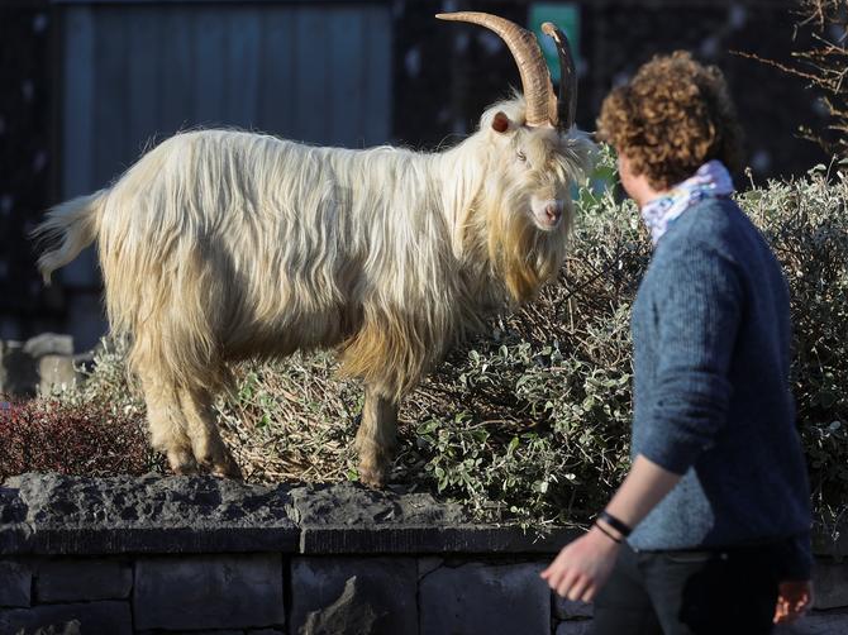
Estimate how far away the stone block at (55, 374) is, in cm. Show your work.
Opposite edges: (55, 354), (55, 393)
Real size: about 19.7 cm
Size in pixels = 393 - 354 = 39 px
Focal length: about 2770 px
Depth = focal length * real size / size in pixels = 2770 * 19.7 / 39 = 1399.2 cm
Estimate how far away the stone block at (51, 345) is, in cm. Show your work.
Opposite edges: (22, 347), (73, 343)
Real size: about 27.5 cm
Size in pixels = sqrt((73 - 22)^2 + (347 - 343)^2) = 51 px
Depth = focal length * real size / size in pixels = 2770 * 27.5 / 51 = 1493.6 cm
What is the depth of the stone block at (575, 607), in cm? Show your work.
Opposite edges: (554, 605), (592, 614)
Real size: about 13.2 cm
Size in pixels = sqrt((592 - 554)^2 + (614 - 605)^2) = 39 px
Depth = focal length * real size / size in pixels = 2770 * 13.2 / 39 = 937.5 cm
